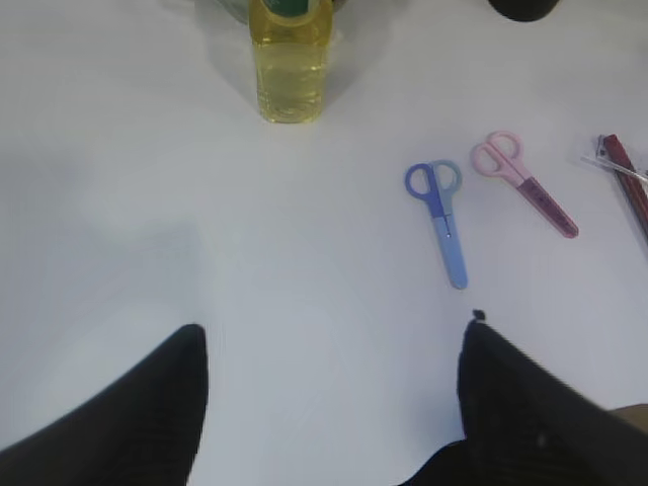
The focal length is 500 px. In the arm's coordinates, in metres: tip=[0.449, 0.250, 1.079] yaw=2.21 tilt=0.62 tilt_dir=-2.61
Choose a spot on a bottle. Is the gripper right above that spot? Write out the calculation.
Bottle: at (289, 29)
Going straight down, the gripper lands at: (300, 356)
Offset right in the picture ≈ -0.016 m
Offset up in the picture ≈ 0.221 m
Picture right, in the arm's axes = (cos(yaw), sin(yaw)) = (cos(2.21), sin(2.21)) = (-0.597, 0.803)
Picture up, in the arm's axes = (-sin(yaw), cos(yaw)) = (-0.803, -0.597)
Move = offset right · picture right + offset up · picture up = -0.016 · (-0.597, 0.803) + 0.221 · (-0.803, -0.597) = (-0.168, -0.145) m
New position = tip + move = (0.449, 0.250) + (-0.168, -0.145) = (0.281, 0.105) m
Distance to move = √((-0.168)² + (-0.145)²) = 0.222 m
Lined up (within 0.02 m)? 0.222 ≥ 0.02, so no
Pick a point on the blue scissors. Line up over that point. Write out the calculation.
Blue scissors: at (437, 197)
Going straight down, the gripper lands at: (300, 356)
Offset right in the picture ≈ 0.124 m
Offset up in the picture ≈ 0.143 m
Picture right, in the arm's axes = (cos(yaw), sin(yaw)) = (cos(2.21), sin(2.21)) = (-0.597, 0.803)
Picture up, in the arm's axes = (-sin(yaw), cos(yaw)) = (-0.803, -0.597)
Move = offset right · picture right + offset up · picture up = 0.124 · (-0.597, 0.803) + 0.143 · (-0.803, -0.597) = (-0.189, 0.014) m
New position = tip + move = (0.449, 0.250) + (-0.189, 0.014) = (0.260, 0.264) m
Distance to move = √((-0.189)² + 0.014²) = 0.190 m
Already lined up (within 0.02 m)? 0.190 ≥ 0.02, so no
